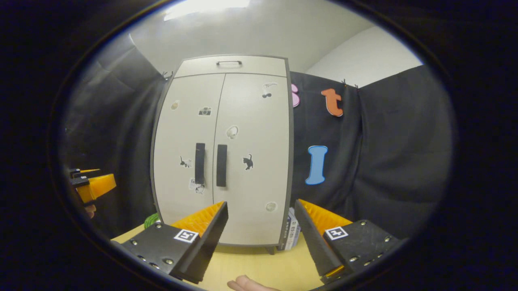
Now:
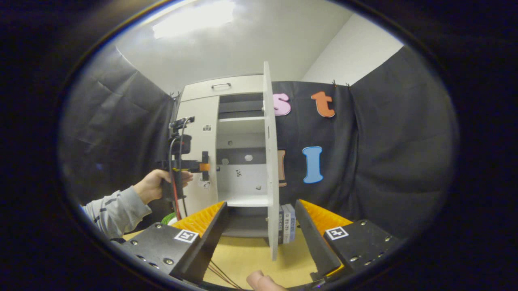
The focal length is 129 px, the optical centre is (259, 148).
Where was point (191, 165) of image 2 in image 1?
moved
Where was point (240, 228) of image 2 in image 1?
hidden
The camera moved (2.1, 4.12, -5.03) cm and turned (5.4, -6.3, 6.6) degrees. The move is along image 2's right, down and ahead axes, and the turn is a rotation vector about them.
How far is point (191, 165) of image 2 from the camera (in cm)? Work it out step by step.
Match in image 1: it moved, so can't triangulate
Estimated depth ~ 34.4 cm
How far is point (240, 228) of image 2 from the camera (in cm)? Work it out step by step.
Match in image 1: hidden, so can't triangulate
Estimated depth ~ 63.9 cm
